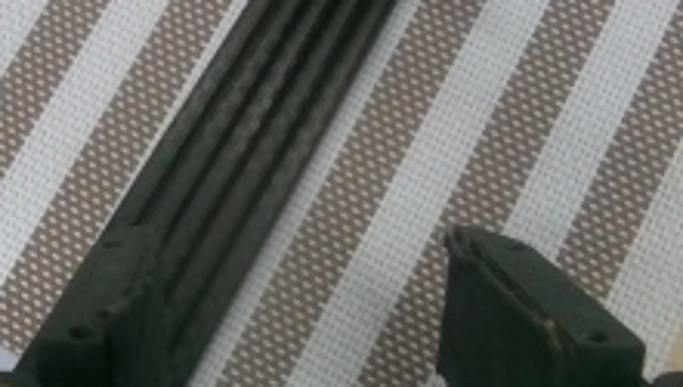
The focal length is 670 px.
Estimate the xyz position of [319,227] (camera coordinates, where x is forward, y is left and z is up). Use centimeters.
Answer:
(13.1, 0.5, -0.7)

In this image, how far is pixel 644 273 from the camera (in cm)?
13.6

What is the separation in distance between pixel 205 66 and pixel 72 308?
0.242 ft

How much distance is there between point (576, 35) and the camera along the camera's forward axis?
0.145 meters

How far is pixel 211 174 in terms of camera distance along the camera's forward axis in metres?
0.126

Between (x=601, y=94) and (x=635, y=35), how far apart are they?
14mm

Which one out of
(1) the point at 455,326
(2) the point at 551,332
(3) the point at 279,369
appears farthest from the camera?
(3) the point at 279,369

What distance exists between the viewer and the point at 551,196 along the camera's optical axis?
13.7 centimetres

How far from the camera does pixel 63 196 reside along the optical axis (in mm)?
127

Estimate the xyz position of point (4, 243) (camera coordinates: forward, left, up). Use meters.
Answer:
(0.124, 0.066, -0.010)

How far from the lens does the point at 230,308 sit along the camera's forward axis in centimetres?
12.6

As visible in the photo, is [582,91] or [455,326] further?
[582,91]

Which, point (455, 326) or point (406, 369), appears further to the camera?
point (406, 369)

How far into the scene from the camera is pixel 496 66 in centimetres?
14.2

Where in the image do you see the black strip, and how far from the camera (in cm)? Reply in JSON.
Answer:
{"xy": [270, 103], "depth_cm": 13.1}

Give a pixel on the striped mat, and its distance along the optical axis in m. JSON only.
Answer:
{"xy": [579, 57], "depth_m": 0.144}

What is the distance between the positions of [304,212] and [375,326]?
0.026 metres

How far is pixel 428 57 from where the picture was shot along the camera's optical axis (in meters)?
0.141

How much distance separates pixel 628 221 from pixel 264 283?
71 mm
